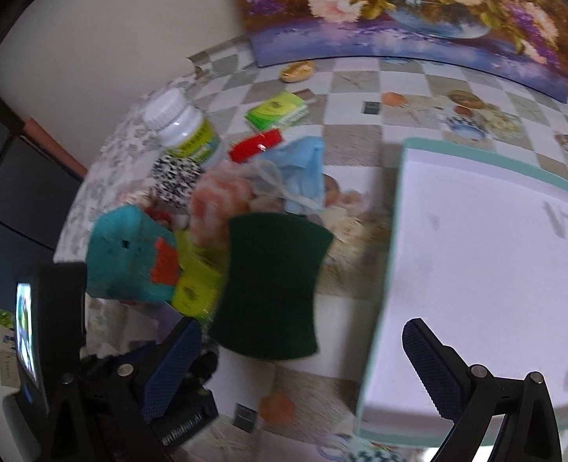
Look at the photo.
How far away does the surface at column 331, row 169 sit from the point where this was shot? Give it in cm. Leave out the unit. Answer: 22.3
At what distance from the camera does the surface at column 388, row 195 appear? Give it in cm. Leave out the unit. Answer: 19.4
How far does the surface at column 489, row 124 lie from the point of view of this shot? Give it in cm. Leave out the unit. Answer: 18.5
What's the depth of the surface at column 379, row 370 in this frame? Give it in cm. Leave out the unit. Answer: 14.0
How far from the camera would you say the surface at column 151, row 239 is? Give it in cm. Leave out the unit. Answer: 18.5
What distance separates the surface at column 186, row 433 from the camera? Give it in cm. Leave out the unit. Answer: 8.4
